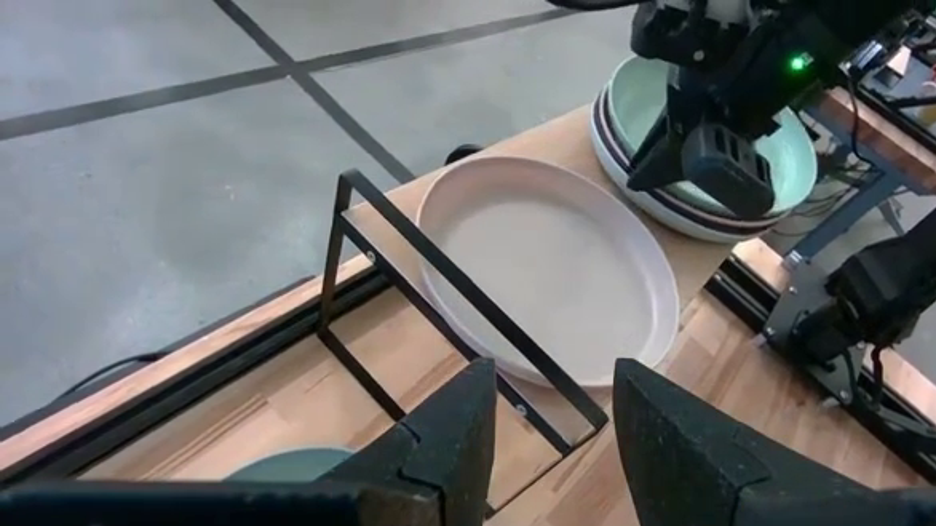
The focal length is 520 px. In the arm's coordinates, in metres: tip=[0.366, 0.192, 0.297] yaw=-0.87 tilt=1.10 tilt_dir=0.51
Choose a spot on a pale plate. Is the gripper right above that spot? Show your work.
Pale plate: pixel (543, 263)
Going straight down, the gripper lands: below the picture
Gap right in the picture ≈ 0.065 m
Gap up in the picture ≈ 0.195 m
Picture right, in the arm's axes = (cos(yaw), sin(yaw)) = (cos(-0.87), sin(-0.87)) = (0.645, -0.764)
Picture up, in the arm's axes = (-sin(yaw), cos(yaw)) = (0.764, 0.645)
Move = gap right × picture right + gap up × picture up = 0.065 × (0.645, -0.764) + 0.195 × (0.764, 0.645) = (0.191, 0.076) m
Goal = tip + move = (0.366, 0.192) + (0.191, 0.076) = (0.557, 0.268) m
Length of the move = √(0.191² + 0.076²) = 0.206 m
Lined up (within 0.02 m)? 0.206 ≥ 0.02, so no
